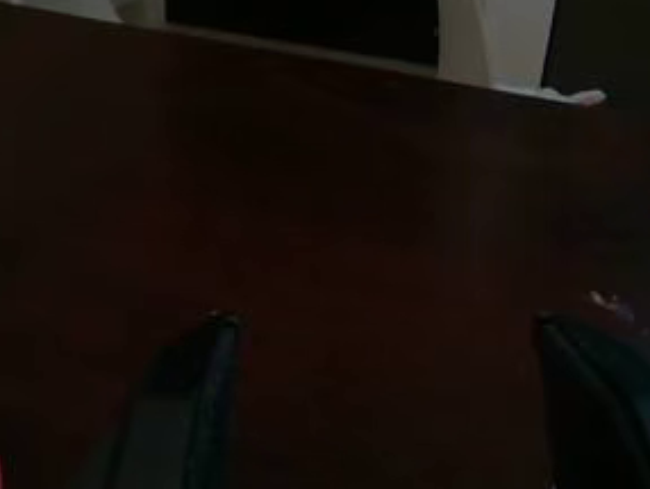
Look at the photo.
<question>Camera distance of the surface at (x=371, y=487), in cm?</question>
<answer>About 29.8 cm.</answer>
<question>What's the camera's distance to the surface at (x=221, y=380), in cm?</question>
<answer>About 9.1 cm.</answer>
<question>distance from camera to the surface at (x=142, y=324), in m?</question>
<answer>About 0.370 m.</answer>
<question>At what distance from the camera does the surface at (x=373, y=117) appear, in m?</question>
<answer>About 0.595 m.</answer>
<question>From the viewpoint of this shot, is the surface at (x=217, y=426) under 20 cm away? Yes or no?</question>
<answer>Yes.</answer>
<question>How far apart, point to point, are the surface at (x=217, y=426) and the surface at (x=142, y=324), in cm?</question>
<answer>About 28.9 cm.</answer>
